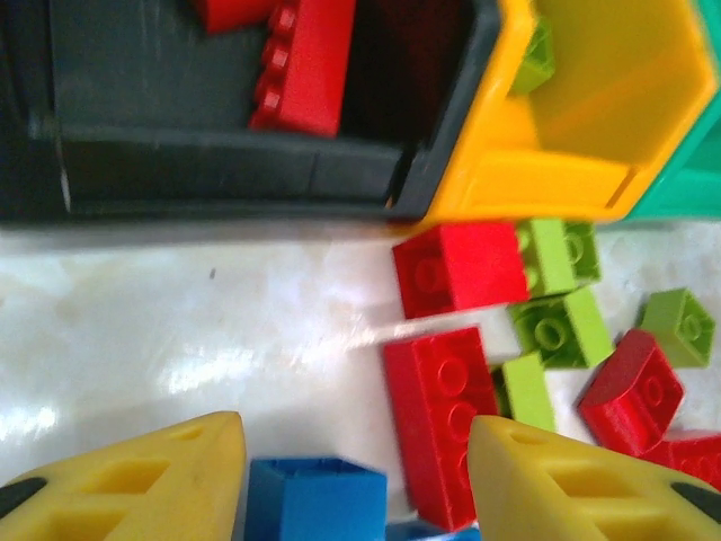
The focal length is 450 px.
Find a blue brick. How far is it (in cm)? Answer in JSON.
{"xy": [316, 496], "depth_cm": 11.6}
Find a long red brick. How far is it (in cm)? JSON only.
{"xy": [439, 423], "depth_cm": 15.2}
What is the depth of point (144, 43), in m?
0.150
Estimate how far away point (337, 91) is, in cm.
14.3
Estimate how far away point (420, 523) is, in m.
0.156
